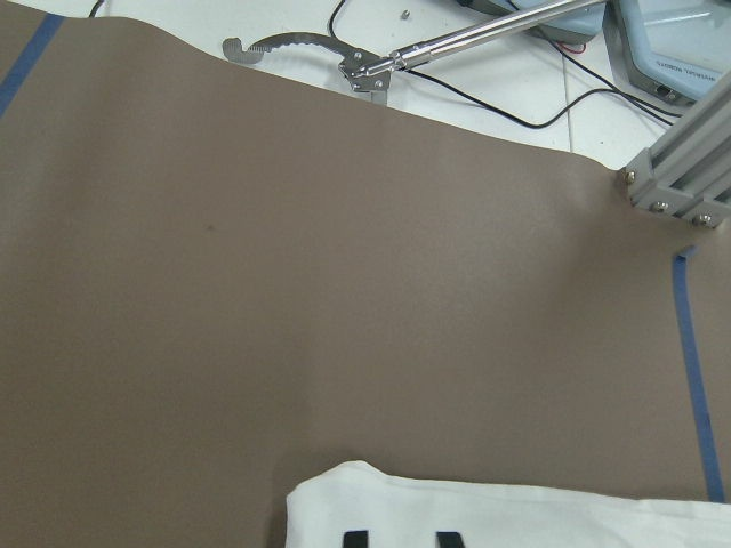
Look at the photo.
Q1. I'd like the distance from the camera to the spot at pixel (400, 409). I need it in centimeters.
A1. ~24.8 cm.

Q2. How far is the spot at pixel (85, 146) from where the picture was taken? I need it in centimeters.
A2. ~27.1 cm.

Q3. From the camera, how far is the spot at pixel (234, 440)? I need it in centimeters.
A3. ~22.4 cm.

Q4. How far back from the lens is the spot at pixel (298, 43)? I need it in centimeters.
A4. ~47.6 cm.

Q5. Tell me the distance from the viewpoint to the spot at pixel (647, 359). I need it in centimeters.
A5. ~29.7 cm.

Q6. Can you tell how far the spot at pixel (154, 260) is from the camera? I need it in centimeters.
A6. ~25.2 cm.

